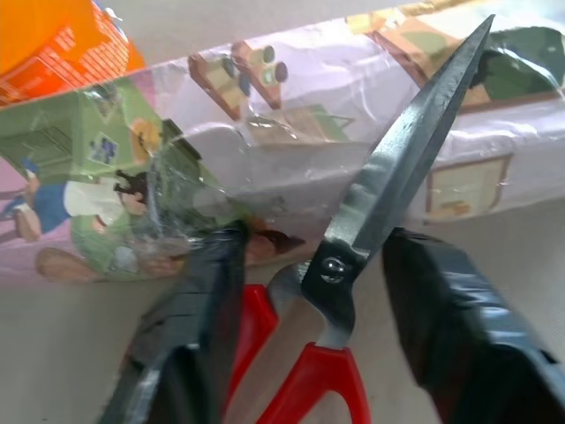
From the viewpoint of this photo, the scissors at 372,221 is 0.09 metres away.
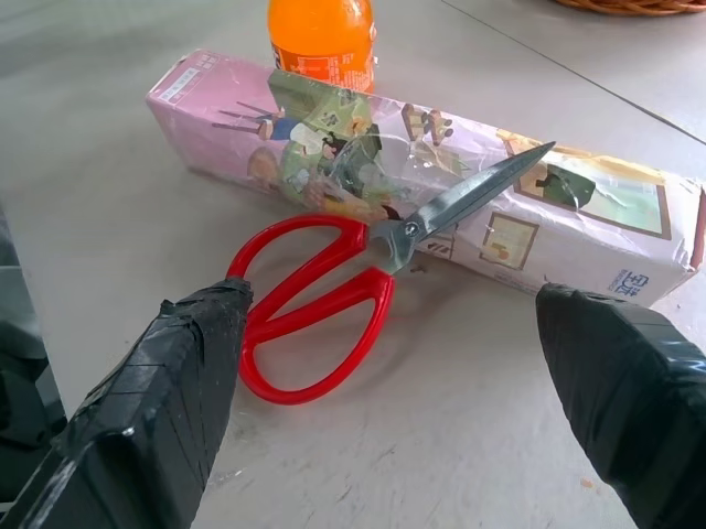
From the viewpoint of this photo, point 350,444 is 0.18 metres away.
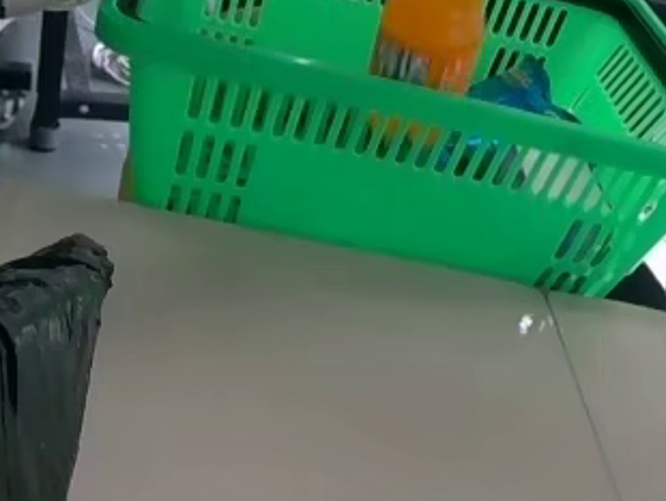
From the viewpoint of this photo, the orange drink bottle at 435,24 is 0.48 metres away.
